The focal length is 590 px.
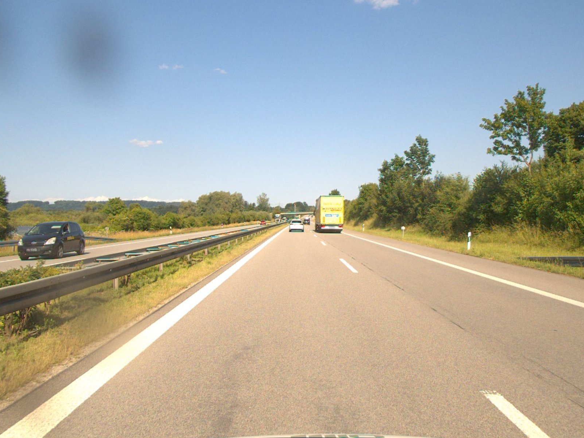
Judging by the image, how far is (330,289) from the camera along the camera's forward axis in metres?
12.9

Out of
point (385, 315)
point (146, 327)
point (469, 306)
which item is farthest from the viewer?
point (469, 306)

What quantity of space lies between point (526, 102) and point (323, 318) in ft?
93.0

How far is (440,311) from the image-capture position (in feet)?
32.9

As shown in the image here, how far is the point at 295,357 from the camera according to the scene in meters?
6.63

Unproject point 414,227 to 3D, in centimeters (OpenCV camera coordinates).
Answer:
(1213, 79, 5806)

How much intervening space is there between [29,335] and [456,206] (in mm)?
44916

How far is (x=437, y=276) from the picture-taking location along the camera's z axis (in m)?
16.1

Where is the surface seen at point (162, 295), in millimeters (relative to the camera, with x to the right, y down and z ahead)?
(-2513, 1411, 11499)

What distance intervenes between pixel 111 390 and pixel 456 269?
14500mm

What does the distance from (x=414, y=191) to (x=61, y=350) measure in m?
55.8

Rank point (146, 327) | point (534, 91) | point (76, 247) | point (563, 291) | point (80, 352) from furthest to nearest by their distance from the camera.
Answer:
1. point (534, 91)
2. point (76, 247)
3. point (563, 291)
4. point (146, 327)
5. point (80, 352)

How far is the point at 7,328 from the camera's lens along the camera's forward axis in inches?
299

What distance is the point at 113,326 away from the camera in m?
8.18

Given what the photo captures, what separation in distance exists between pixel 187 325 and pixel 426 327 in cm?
341

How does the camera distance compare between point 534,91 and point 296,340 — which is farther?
point 534,91

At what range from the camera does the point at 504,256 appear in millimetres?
23155

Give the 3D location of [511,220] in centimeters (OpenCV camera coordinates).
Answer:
(1315, 10, 3499)

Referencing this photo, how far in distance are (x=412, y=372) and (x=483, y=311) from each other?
14.4ft

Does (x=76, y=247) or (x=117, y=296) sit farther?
(x=76, y=247)

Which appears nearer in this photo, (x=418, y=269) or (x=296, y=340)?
(x=296, y=340)

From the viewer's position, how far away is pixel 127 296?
11036mm

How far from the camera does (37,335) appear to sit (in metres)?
7.64
